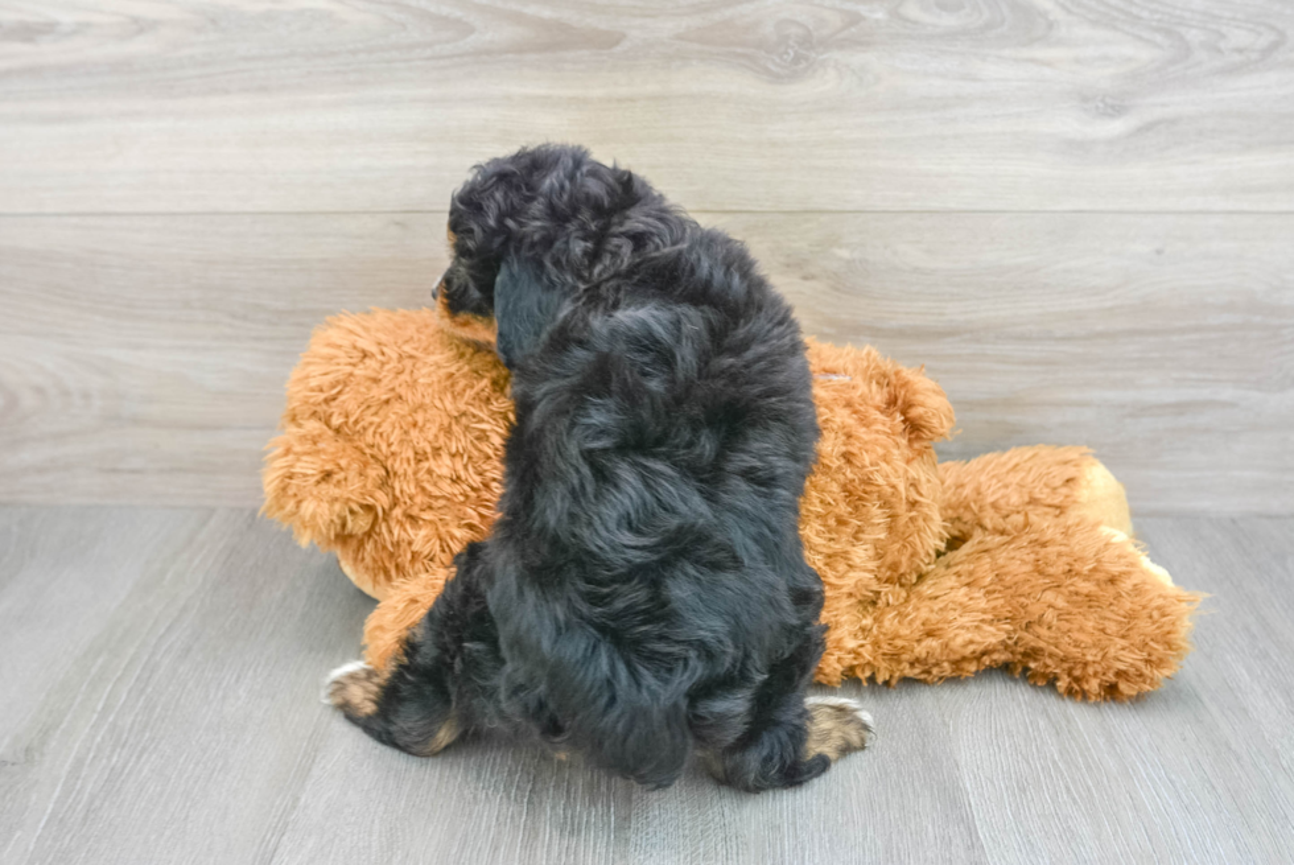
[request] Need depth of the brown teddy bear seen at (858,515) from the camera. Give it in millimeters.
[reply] 626
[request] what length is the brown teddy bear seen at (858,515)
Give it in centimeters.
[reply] 49.0
